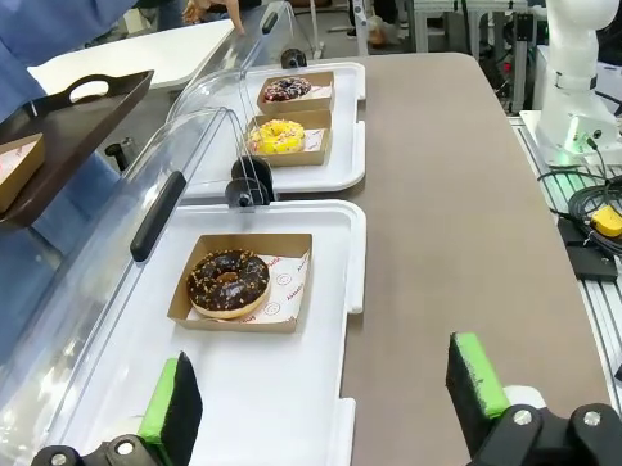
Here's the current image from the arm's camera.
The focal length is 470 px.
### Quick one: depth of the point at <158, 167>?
41.0cm.

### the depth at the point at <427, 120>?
78.0cm.

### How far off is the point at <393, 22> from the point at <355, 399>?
333.1cm.

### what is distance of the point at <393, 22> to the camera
320.6cm.

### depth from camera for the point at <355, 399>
41.5cm.

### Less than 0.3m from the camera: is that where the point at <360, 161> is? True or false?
False.

